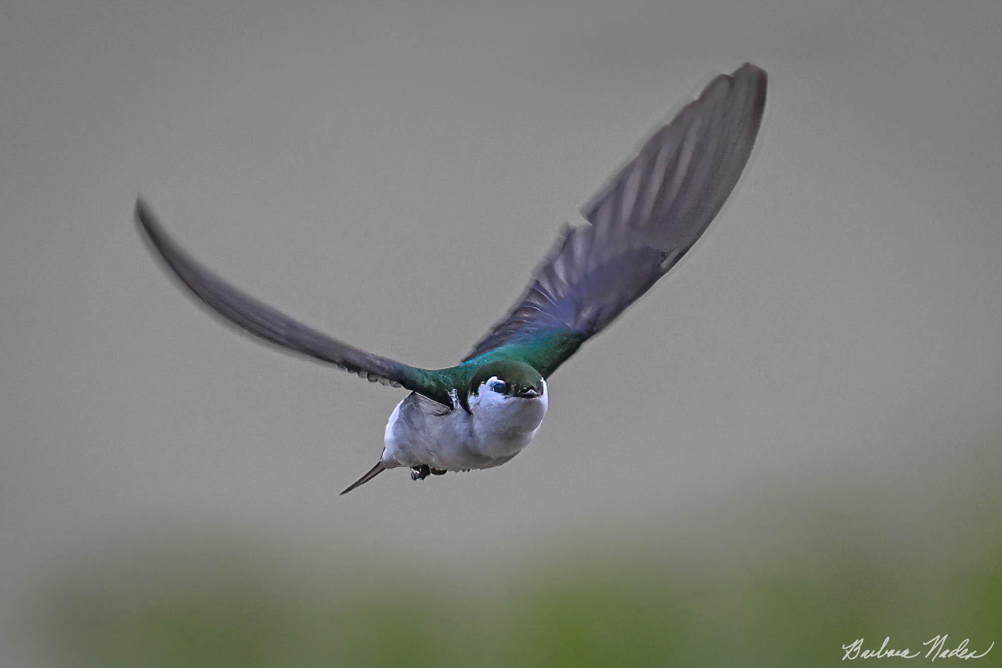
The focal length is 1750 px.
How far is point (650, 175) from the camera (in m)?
0.519
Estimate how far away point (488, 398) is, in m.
0.439
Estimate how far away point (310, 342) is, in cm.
40.6
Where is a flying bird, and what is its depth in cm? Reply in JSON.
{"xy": [551, 298], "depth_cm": 53.8}
